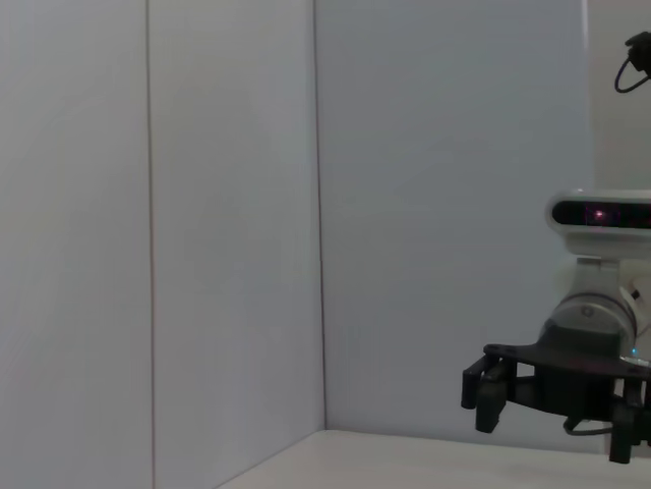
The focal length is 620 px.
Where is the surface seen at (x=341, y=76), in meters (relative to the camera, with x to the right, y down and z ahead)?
(0.036, -0.269, 0.982)

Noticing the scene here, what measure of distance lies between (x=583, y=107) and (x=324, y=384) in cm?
54.2

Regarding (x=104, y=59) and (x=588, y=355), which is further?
(x=104, y=59)

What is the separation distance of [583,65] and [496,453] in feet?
1.735

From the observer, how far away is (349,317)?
954 mm

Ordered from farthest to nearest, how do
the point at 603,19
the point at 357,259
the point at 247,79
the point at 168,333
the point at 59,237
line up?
the point at 603,19, the point at 357,259, the point at 247,79, the point at 168,333, the point at 59,237

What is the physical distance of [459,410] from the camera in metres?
0.883

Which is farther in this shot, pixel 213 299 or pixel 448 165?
pixel 448 165

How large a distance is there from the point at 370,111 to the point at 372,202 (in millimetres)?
141

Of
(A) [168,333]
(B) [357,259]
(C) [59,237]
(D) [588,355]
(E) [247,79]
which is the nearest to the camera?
(D) [588,355]

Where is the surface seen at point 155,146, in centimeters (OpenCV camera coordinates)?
(-16.8, -10.4, 63.9)

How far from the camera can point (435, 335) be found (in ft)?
2.956

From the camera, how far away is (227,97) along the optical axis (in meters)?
0.768

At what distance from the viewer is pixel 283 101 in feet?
2.954

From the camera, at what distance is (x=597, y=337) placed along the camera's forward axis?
0.434 metres

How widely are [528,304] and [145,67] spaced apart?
0.574m

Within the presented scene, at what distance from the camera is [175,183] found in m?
0.667

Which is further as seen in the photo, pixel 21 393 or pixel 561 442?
pixel 561 442

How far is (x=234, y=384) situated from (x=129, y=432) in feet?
0.581

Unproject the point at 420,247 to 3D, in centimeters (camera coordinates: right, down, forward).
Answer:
(15.1, 0.0, 91.6)

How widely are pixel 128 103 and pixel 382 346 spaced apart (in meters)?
0.518

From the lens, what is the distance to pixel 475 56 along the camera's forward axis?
0.897 meters

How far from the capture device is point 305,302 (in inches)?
36.41
